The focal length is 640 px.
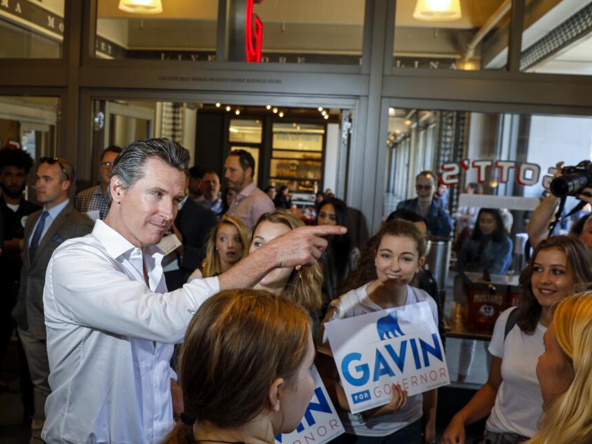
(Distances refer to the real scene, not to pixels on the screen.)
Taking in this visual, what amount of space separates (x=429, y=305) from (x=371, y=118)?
214cm

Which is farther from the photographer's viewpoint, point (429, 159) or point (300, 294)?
point (429, 159)

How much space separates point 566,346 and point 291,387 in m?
0.54

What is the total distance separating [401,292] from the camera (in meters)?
2.52

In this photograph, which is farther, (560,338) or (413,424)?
(413,424)

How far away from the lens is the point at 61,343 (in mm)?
1594

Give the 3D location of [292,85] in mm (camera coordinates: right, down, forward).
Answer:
(-25, -938, 4441)

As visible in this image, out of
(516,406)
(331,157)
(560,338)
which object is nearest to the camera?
(560,338)

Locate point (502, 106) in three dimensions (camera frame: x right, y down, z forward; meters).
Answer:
(1.37, -0.77, 4.31)

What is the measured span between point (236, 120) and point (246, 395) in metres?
9.53

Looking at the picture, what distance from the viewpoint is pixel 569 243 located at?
2.41 meters

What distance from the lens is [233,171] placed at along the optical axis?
449cm

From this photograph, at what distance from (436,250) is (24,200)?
2.87 meters

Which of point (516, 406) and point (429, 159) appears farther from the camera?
point (429, 159)

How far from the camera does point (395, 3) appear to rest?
4.36 m

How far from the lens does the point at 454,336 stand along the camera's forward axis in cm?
425

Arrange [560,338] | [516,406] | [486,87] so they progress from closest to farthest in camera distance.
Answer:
[560,338]
[516,406]
[486,87]

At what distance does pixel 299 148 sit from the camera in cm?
1037

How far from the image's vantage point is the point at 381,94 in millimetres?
4359

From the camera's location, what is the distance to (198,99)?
4592mm

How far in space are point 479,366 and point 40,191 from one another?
3.05 metres

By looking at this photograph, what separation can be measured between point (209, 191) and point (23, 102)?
1.77 metres

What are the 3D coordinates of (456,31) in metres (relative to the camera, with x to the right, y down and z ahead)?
(1.11, -1.31, 4.47)
